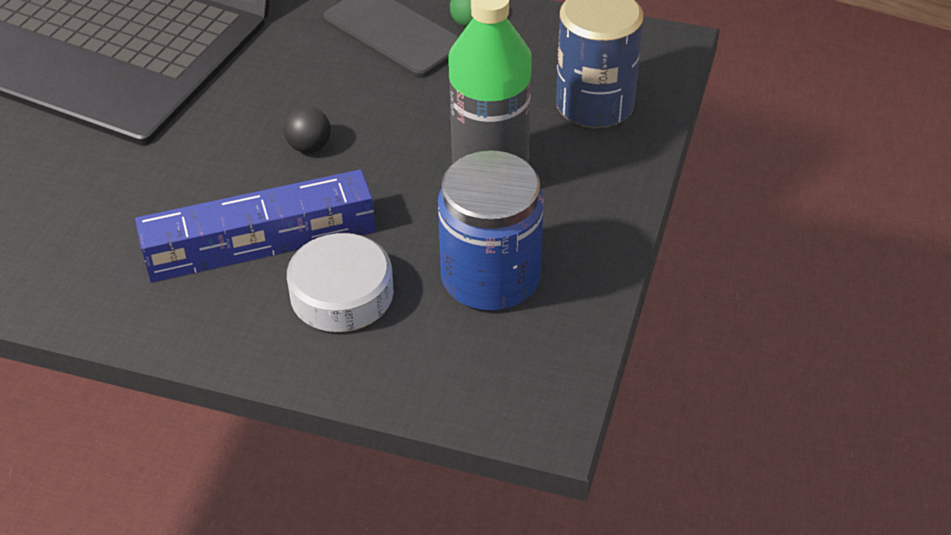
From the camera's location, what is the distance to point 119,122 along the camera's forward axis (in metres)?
1.258

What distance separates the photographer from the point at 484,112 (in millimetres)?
1127

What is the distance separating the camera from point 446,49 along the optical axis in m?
1.334

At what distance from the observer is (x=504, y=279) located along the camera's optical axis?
1080mm

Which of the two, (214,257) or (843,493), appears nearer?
(214,257)

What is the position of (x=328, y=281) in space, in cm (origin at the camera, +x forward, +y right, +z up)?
(108.8, -11.8, -1.2)

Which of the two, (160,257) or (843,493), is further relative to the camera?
(843,493)

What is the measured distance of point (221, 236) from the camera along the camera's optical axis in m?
1.122

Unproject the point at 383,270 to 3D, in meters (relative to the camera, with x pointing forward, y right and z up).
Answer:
(1.096, -0.075, -0.003)

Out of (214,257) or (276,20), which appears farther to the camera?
(276,20)

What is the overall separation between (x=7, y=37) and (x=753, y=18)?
1936 millimetres

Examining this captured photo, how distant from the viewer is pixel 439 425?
40.69 inches

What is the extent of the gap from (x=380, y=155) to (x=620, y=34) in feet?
0.798

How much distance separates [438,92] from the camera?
51.27 inches

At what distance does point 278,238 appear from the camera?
1144mm

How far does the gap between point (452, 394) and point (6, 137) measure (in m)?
0.518

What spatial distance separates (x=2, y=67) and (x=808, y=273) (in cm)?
154.1
